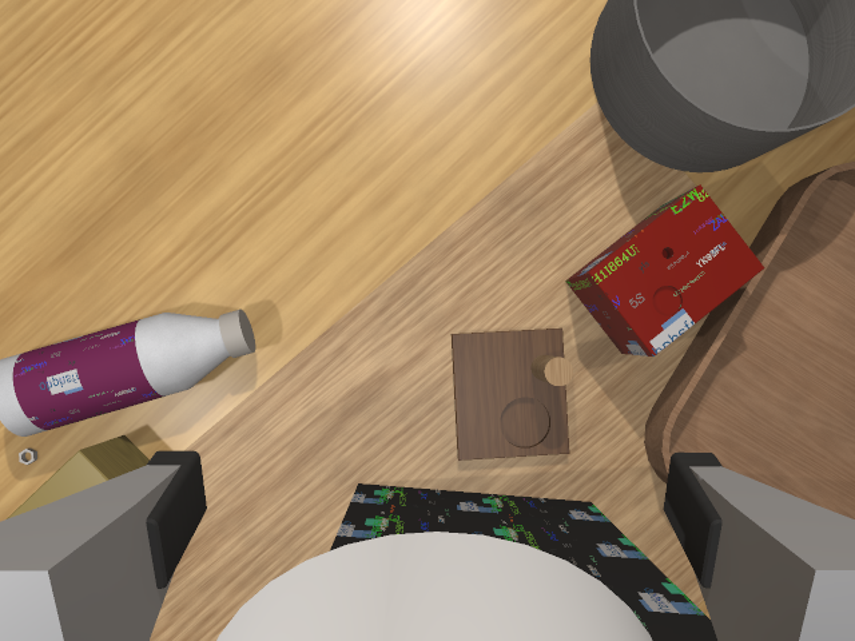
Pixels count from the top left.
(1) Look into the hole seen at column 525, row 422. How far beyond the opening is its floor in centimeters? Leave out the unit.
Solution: 0.5
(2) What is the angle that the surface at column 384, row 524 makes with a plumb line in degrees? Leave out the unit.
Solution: 0
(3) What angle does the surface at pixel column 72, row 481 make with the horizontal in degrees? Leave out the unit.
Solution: 0
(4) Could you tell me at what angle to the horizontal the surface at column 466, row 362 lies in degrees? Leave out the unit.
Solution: 0
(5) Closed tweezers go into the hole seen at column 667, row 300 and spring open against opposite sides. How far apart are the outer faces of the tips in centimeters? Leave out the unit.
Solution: 1.9
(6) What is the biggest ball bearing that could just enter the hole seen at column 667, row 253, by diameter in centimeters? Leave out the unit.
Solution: 0.7
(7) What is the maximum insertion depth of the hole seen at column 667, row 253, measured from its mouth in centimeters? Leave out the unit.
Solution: 1.1
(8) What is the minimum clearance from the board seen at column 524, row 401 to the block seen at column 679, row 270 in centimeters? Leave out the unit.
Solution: 2.4
